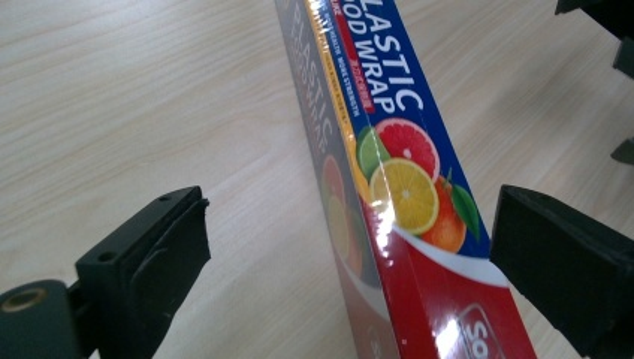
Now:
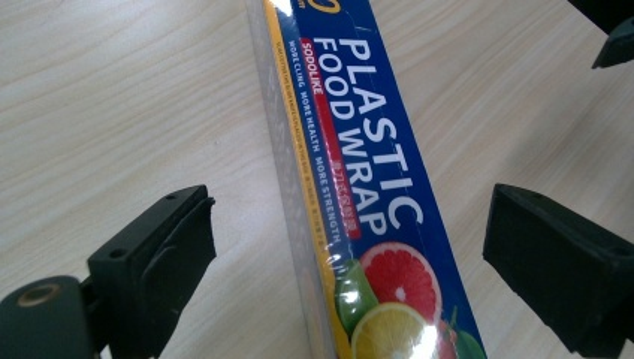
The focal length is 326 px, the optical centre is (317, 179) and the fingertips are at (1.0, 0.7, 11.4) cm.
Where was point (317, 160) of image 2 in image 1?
[339, 60]
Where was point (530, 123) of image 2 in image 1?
[512, 74]
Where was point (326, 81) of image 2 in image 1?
[344, 6]
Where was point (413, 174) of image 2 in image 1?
[414, 76]
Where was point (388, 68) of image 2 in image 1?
[392, 2]
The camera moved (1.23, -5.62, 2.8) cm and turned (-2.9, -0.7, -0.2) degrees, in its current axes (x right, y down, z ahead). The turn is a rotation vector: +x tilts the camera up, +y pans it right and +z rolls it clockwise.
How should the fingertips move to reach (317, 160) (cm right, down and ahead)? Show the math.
Same point in image 1: (339, 60)
Lens distortion: small
Without the rotation = (339, 60) rotated by (2.9, 0.7, 0.2) degrees = (344, 41)
Shift in y = 41 - 160 = -119 px
Pixels from centre = 41 - 179 = -138 px
Depth = (focal length × move down - pixels from centre × move ahead) / shift = (326 × (-5.62) - (-138) × 2.8) / (-119) = (-1832.12 - (-386.4)) / (-119) = -1445.72 / (-119) = 12.1 cm
Right of the camera = (x - centre x) × depth / focal length = (317 - 317) × 12.1 / 326 = 0.0 cm
Down from the camera = (y - centre y) × depth / focal length = (160 - 179) × 12.1 / 326 = -0.7 cm
From the fingertips = (right, down, depth) - fingertips = (0.0, -0.7, 12.1) - (1.0, 0.7, 11.4) = (-1.0, -1.4, 0.7) cm
If I closed now, would that point be between the fingertips? maybe
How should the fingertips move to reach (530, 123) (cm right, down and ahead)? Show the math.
Same point in image 1: (512, 74)
Lens distortion: small
Without the rotation = (512, 74) rotated by (2.9, 0.7, 0.2) degrees = (521, 55)
Shift in y = 55 - 123 = -68 px
Pixels from centre = 55 - 179 = -124 px
Depth = (focal length × move down - pixels from centre × move ahead) / shift = (326 × (-5.62) - (-124) × 2.8) / (-68) = (-1832.12 - (-347.2)) / (-68) = -1484.92 / (-68) = 21.8 cm
Right of the camera ≈ 14.4 cm
Down from the camera ≈ -3.8 cm
From the fingertips = (right, down, depth) - fingertips = (14.4, -3.8, 21.8) - (1.0, 0.7, 11.4) = (13.4, -4.5, 10.4) cm
If I closed now, would that point be between the fingertips? no
